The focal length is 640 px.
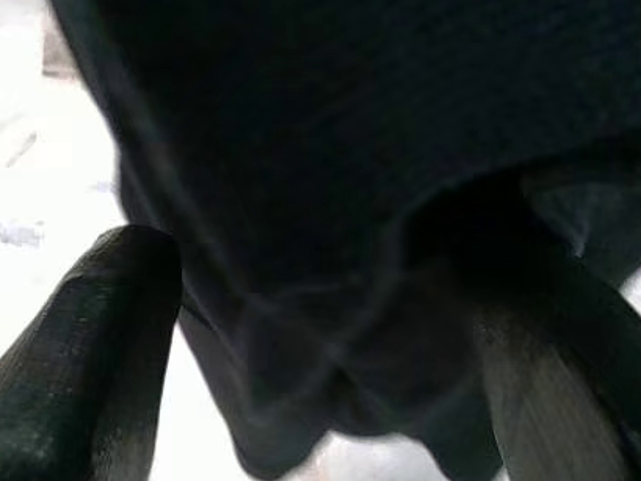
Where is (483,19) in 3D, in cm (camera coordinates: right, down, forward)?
(1.5, -2.1, 6.0)

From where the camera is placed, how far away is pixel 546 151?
0.213 ft

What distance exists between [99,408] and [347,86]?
3.9 cm

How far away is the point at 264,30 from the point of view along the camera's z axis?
0.059 metres

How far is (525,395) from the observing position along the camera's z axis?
2.91 inches

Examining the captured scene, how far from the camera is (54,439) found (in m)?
0.055

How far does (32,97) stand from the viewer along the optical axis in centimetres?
98.4

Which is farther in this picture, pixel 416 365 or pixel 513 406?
pixel 416 365

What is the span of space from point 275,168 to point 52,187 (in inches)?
36.67

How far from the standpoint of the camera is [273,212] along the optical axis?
69 mm

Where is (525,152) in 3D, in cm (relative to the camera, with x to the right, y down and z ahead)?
(2.0, -0.9, 6.4)

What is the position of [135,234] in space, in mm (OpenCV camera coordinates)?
(-26, -1, 88)

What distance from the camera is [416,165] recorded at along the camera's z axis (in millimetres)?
67

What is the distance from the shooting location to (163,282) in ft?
0.280

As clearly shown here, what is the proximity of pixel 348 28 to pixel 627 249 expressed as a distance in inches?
2.86

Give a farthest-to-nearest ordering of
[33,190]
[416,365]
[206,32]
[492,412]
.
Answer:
1. [33,190]
2. [416,365]
3. [492,412]
4. [206,32]

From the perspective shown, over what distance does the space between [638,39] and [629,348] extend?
30 mm

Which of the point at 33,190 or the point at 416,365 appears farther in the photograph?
the point at 33,190

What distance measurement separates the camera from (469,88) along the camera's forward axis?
0.203ft

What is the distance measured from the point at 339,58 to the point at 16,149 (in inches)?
39.63

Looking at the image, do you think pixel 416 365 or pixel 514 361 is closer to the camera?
pixel 514 361

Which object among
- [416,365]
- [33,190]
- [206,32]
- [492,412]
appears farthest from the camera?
[33,190]
